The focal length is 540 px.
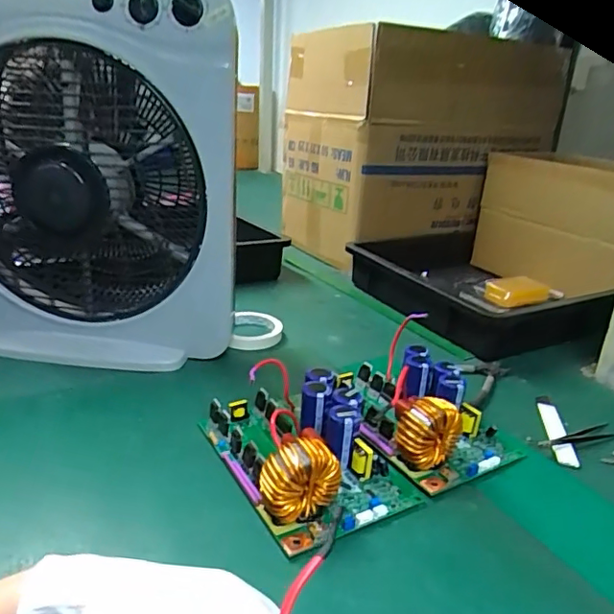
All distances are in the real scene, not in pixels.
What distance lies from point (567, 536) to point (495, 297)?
1.769ft

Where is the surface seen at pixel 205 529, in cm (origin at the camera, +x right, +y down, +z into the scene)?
(-8.3, 18.2, 44.3)

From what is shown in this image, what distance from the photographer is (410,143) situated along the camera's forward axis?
39.95 inches

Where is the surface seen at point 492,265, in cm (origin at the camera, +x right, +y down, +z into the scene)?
(39.4, -8.9, 114.7)

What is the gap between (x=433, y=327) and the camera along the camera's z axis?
0.788 meters

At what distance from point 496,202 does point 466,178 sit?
0.254ft

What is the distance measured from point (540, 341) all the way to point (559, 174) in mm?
331

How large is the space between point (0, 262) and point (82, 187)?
0.181 m

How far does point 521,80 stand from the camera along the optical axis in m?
1.045

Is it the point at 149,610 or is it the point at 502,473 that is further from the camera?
the point at 502,473

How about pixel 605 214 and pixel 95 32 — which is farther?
pixel 605 214

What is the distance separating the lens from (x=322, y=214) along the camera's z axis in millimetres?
1096

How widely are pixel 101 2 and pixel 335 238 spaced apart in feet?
2.124

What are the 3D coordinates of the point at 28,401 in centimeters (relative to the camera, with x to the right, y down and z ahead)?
(-30.2, 10.2, 58.4)

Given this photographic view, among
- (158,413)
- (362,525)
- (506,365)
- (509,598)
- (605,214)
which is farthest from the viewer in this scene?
(605,214)

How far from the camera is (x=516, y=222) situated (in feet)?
3.484

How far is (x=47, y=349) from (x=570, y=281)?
2.969ft

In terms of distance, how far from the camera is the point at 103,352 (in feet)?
2.244

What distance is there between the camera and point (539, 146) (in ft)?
3.674

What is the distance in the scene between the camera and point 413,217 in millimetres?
1065

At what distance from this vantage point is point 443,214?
3.595 ft

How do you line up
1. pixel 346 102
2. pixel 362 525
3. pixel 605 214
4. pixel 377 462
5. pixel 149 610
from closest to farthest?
pixel 149 610
pixel 362 525
pixel 377 462
pixel 605 214
pixel 346 102

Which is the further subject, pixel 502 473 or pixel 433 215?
pixel 433 215
